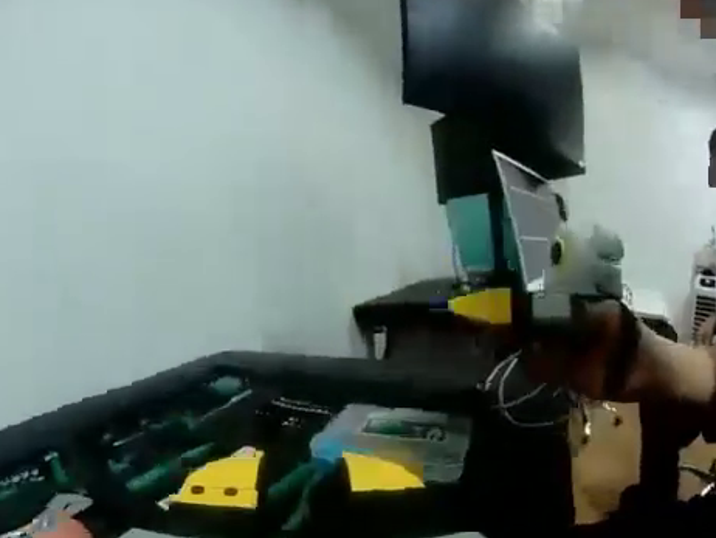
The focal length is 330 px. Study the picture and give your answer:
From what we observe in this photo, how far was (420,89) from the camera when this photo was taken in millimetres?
442

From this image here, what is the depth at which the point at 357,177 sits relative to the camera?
1.398 m

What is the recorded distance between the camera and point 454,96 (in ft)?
1.534

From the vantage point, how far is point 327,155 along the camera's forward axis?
120.0cm

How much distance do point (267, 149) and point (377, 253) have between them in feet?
2.534

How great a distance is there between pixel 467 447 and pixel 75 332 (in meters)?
0.606

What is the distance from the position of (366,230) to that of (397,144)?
729mm

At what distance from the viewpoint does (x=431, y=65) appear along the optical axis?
0.433 meters

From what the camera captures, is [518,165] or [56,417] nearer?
[56,417]

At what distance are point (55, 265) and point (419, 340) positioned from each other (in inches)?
46.94

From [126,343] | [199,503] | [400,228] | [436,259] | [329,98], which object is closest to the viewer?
[199,503]

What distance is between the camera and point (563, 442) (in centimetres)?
20.4

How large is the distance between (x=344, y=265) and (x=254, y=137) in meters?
0.607

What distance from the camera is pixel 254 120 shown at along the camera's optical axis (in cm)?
86.4

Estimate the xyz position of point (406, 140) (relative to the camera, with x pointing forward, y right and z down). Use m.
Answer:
(2.014, 0.335, -0.840)

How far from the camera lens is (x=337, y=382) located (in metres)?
0.400

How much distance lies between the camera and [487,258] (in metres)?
0.983

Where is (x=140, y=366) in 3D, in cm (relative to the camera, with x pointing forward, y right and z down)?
(52.1, -42.8, 18.6)

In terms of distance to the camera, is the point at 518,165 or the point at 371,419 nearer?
the point at 371,419

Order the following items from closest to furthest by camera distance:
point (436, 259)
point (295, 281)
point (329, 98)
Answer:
point (295, 281) < point (329, 98) < point (436, 259)

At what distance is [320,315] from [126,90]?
910mm

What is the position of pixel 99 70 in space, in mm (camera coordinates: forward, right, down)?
(433, -512, -451)
